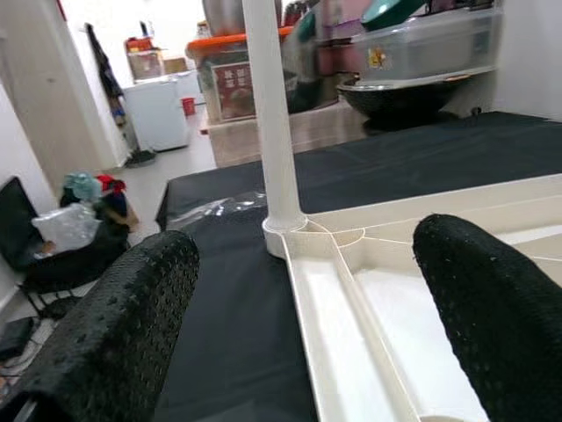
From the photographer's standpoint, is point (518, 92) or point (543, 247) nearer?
point (543, 247)

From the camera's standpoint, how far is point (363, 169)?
62.6 centimetres

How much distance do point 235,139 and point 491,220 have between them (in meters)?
0.938

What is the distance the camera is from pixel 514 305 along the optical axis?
0.065m

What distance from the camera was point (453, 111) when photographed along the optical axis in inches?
41.32

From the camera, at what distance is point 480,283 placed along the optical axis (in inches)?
2.87

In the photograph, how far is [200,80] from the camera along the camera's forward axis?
45.89 inches

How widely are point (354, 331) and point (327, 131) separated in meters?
1.036

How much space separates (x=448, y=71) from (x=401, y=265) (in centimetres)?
73.4

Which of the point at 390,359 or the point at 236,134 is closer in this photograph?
the point at 390,359

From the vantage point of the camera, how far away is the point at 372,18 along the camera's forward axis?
927 millimetres

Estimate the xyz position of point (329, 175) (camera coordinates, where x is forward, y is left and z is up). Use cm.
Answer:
(62.3, -7.9, 6.3)

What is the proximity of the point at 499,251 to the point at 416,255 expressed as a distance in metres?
0.029

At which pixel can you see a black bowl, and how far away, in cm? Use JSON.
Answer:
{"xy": [405, 92], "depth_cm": 90.2}

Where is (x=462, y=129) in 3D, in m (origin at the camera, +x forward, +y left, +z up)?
(0.776, -0.389, 0.180)

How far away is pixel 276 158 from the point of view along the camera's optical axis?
0.373 m

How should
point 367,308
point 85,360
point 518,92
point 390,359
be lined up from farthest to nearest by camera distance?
point 518,92 → point 367,308 → point 390,359 → point 85,360

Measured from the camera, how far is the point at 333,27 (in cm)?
117.8
